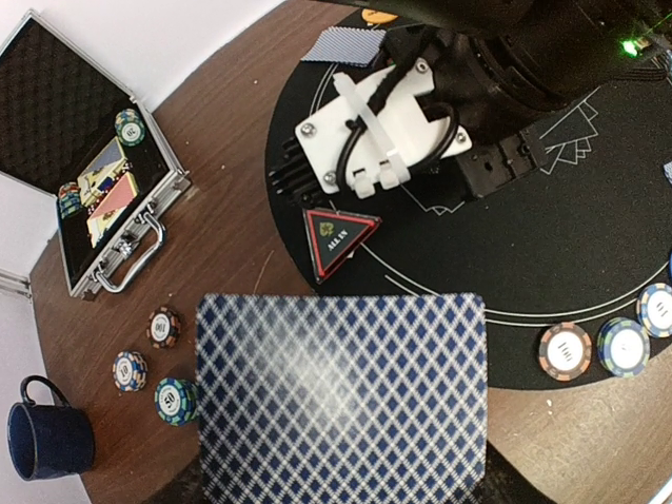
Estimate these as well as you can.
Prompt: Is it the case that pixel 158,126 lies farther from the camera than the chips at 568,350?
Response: yes

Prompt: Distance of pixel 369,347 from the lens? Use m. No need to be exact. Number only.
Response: 0.07

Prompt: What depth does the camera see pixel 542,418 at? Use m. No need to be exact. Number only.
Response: 0.20

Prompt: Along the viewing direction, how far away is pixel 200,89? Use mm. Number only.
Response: 431

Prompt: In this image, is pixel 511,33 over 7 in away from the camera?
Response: no

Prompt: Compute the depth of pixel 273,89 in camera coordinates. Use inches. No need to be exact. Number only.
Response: 15

